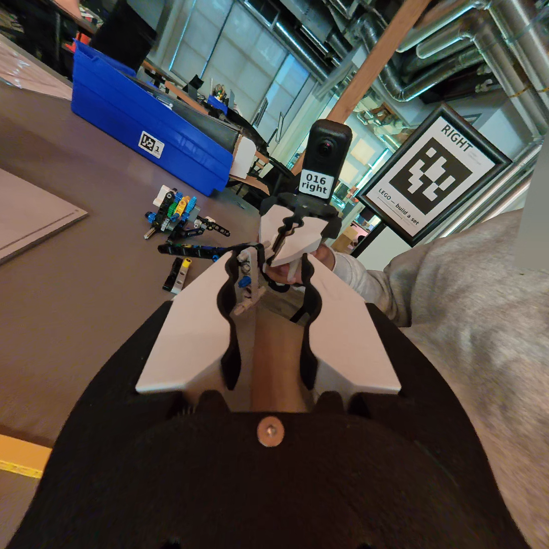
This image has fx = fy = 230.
How far off is the blue pin @ 247,278 from whoever took this picture in centimeters? Number only. Answer: 14.4
Nearer to camera: the blue bin @ 142,124, or the black beam @ 190,251? Answer: black beam
Say the depth of the partial lego build @ 175,214. (Unit: centimeters) Number only. Answer: 26.6
Depth estimate for the spot at 411,105, please. (Unit: centimeters) Number only. Answer: 360.6
How far is the blue bin @ 142,124 to the blue pin @ 247,278 in centimeters? Number only. Answer: 44.3
What's the as-the-crow-flies distance from the black beam @ 190,251 to the partial lego build @ 175,214 in centimeters? Number only. Answer: 13.8
Give me the range from the camera to the spot at 403,120. (Unit: centimeters) Number only. Answer: 376.2
From the camera, how far is the spot at 463,262 in centimeters? Number only. Answer: 25.9
